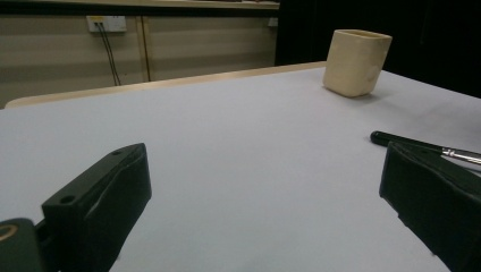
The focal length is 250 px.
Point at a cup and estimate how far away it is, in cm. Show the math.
Pixel: (356, 62)
Opposite edges: (328, 56), (381, 69)
Size in pixels = sqrt((381 - 328)**2 + (69 - 56)**2) = 55 px
Actual size ~ 9.7 cm
Distance = focal length * actual size / size in pixels = 250 * 9.7 / 55 = 44.1 cm
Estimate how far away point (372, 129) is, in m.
0.357
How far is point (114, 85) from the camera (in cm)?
138.8
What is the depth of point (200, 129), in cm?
32.3
